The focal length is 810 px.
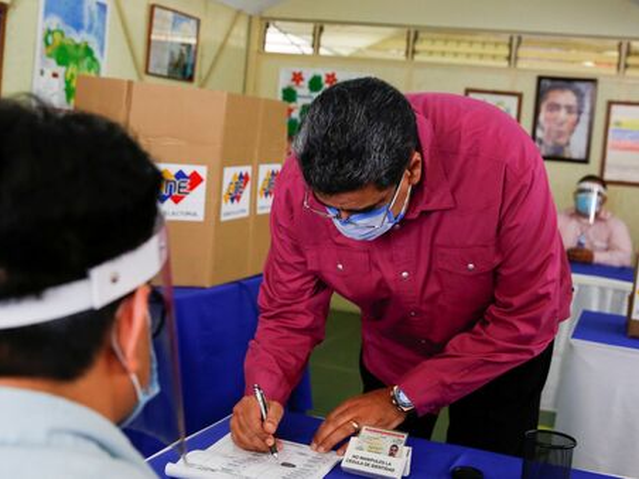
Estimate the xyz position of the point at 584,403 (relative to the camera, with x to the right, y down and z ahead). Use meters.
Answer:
(0.87, 0.54, 2.62)

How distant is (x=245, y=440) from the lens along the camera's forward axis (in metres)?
1.50

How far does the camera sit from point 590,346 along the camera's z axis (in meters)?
2.59

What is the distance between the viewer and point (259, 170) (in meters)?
2.60

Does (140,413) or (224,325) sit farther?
(224,325)

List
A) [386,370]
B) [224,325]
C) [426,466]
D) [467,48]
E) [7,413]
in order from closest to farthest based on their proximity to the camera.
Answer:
[7,413], [426,466], [386,370], [224,325], [467,48]

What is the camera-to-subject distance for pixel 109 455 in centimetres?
65

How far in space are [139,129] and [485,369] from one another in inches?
47.6

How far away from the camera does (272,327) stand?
5.58ft

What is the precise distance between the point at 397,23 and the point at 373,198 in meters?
5.48

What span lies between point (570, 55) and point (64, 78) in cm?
381

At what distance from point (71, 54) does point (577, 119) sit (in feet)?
12.3

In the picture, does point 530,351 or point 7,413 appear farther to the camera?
point 530,351

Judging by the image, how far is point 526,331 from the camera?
1568 millimetres

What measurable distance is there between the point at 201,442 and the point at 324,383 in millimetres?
2721

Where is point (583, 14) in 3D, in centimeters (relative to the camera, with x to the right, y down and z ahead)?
(203, -173, 616)

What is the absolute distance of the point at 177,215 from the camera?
2.37 m

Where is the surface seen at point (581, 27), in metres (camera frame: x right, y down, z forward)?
(2.02, -1.64, 6.17)

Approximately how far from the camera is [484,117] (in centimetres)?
160

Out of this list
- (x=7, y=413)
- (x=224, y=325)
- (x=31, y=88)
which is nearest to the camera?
(x=7, y=413)

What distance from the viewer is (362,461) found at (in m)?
1.41

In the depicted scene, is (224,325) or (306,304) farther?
(224,325)

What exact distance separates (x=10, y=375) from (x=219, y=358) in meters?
1.87
